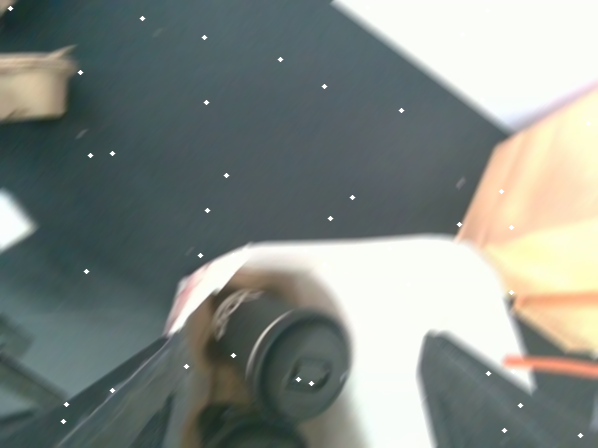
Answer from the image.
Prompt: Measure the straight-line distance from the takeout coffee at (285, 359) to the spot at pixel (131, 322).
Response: 19.7 cm

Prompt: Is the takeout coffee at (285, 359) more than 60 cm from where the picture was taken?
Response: no

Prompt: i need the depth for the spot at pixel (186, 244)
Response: 40.1 cm

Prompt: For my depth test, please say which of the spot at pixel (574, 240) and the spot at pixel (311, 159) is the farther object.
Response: the spot at pixel (311, 159)

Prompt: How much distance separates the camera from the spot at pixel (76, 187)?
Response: 38.3 cm

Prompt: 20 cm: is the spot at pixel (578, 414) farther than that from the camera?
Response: yes

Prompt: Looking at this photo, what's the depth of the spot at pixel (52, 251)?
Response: 36.2 cm

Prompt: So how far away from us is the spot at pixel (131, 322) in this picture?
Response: 36.7 cm

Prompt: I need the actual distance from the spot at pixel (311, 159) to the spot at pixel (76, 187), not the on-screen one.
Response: 27.1 cm

